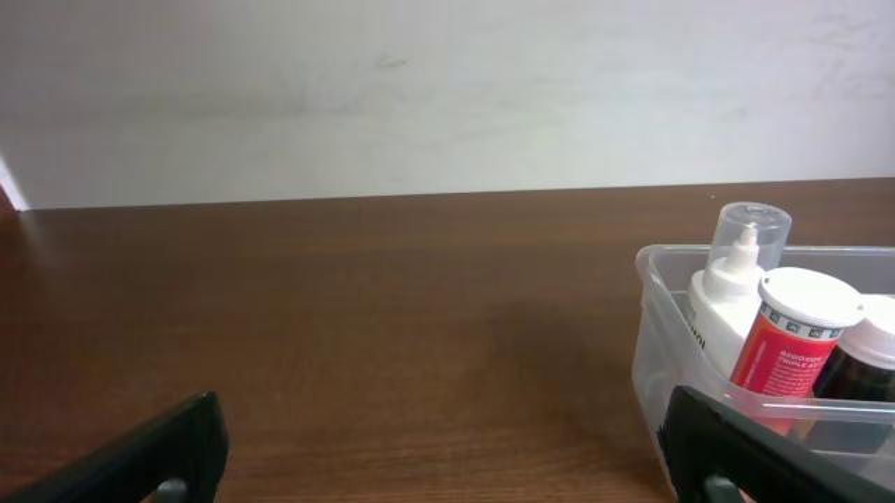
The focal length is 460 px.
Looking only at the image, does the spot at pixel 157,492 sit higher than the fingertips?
No.

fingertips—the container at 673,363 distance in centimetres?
19.5 cm.

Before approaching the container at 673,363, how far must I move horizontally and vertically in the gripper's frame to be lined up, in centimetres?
Right by 12.2 cm / down by 9.0 cm.

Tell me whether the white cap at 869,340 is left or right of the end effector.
Right.

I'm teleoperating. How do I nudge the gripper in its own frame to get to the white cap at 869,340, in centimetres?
Right by 18.8 cm / down by 5.1 cm / forward by 9.3 cm.

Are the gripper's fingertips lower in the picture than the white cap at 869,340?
Yes.

